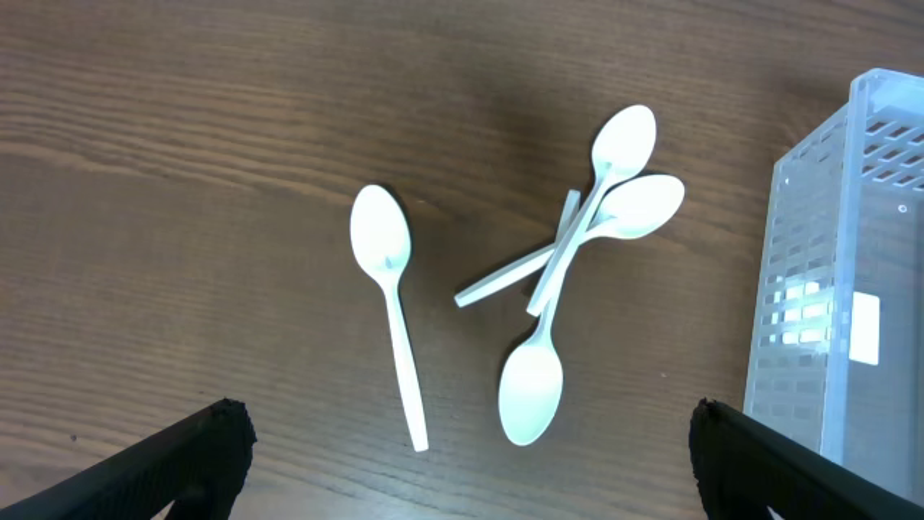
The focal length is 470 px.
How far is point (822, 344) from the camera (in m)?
0.227
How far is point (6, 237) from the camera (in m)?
0.312
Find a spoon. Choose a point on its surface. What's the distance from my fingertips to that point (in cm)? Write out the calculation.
Where the fingertips would meet: at (459, 427), depth ≈ 9.5 cm
Spoon: at (380, 236), depth ≈ 30.3 cm
Ahead = object depth − fingertip depth = 30.3 − 9.5 = 20.8 cm
Right of the fingertips ≈ -5.3 cm
Down from the fingertips ≈ -5.0 cm
Straight-line distance = √(ahead² + right² + down²) = √(20.8² + (-5.3)² + (-5.0)²) = 22.0 cm
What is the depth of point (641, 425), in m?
0.287
